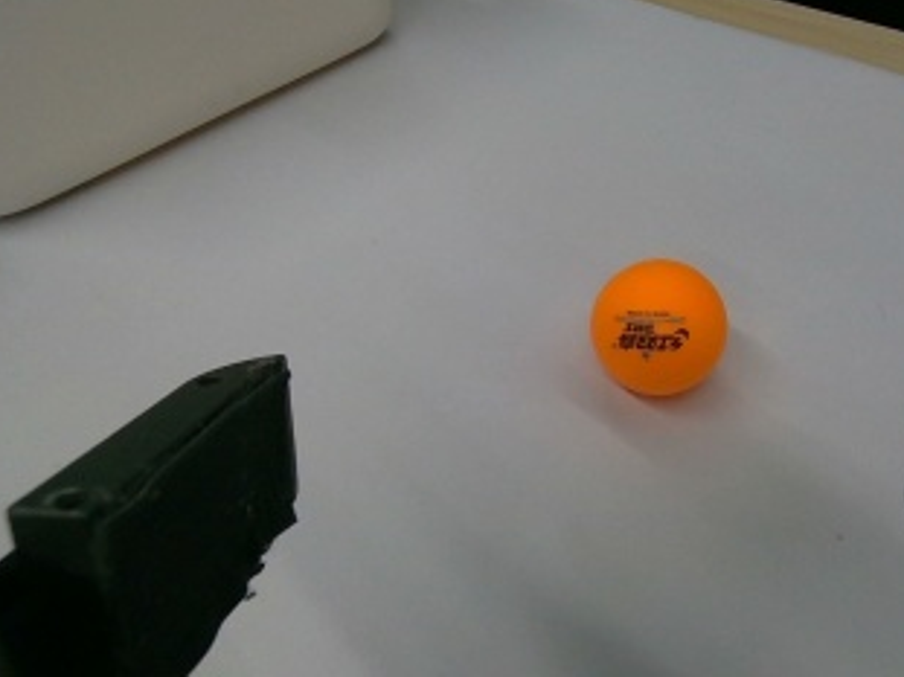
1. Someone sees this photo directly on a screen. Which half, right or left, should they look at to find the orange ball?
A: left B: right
B: right
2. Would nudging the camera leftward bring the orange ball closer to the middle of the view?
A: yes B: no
B: no
